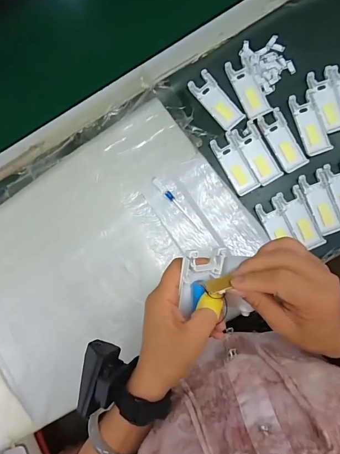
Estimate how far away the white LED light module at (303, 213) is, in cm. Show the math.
Edges: (293, 186), (322, 245)
Real size ~ 10.9 cm
Size in the image = sqrt((322 - 293)**2 + (245 - 186)**2) = 66 px
Focal length ~ 320 px
Depth = focal length * real size / size in the image = 320 * 10.9 / 66 = 52.8 cm
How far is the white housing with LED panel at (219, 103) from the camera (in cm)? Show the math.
Edges: (190, 81), (231, 129)
Real size ~ 10.7 cm
Size in the image = sqrt((231 - 190)**2 + (129 - 81)**2) = 63 px
Depth = focal length * real size / size in the image = 320 * 10.7 / 63 = 54.3 cm
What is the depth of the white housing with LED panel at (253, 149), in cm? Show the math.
Edges: (235, 129), (267, 184)
Real size ~ 10.7 cm
Size in the image = sqrt((267 - 235)**2 + (184 - 129)**2) = 64 px
Depth = focal length * real size / size in the image = 320 * 10.7 / 64 = 53.5 cm
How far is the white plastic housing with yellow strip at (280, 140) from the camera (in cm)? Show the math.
Edges: (261, 116), (293, 171)
Real size ~ 10.6 cm
Size in the image = sqrt((293 - 261)**2 + (171 - 116)**2) = 64 px
Depth = focal length * real size / size in the image = 320 * 10.6 / 64 = 53.0 cm
